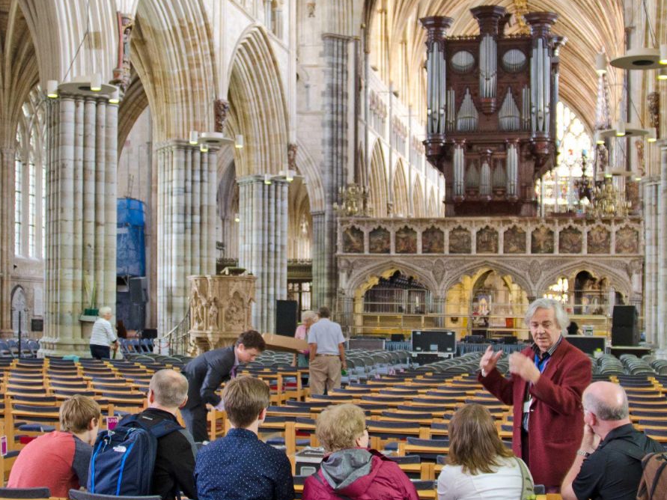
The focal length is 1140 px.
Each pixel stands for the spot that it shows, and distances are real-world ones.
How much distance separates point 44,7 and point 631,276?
70.5 ft

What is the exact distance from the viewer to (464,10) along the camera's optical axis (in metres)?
59.8

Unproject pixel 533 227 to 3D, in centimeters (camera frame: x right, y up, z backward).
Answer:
(654, 72, -3732)

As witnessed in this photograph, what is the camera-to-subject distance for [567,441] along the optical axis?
5.28 metres

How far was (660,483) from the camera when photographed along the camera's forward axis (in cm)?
409

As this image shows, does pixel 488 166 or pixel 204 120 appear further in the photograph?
pixel 488 166

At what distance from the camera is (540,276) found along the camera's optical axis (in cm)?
3681

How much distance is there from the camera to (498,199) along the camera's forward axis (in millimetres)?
41290

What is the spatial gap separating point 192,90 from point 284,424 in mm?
22091

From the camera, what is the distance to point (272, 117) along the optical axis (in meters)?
34.6

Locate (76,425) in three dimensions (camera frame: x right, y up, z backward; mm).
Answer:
(-1177, -804, -5189)

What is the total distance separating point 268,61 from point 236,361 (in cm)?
2718

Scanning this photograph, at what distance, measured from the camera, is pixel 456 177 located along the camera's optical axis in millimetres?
41993

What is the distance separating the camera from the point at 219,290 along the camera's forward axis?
782 inches

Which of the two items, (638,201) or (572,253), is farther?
(638,201)

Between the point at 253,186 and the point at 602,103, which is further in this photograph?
the point at 602,103

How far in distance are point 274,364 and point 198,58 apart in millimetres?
11567

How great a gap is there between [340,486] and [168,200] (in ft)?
83.8

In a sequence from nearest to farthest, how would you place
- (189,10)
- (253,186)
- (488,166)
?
(189,10) < (253,186) < (488,166)

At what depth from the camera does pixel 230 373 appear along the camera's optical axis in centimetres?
816

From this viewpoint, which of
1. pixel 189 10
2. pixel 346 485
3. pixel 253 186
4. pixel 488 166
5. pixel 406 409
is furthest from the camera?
pixel 488 166

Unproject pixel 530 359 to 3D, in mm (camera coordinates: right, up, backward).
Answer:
(863, -481, -4998)

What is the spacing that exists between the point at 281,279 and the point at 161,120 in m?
7.71
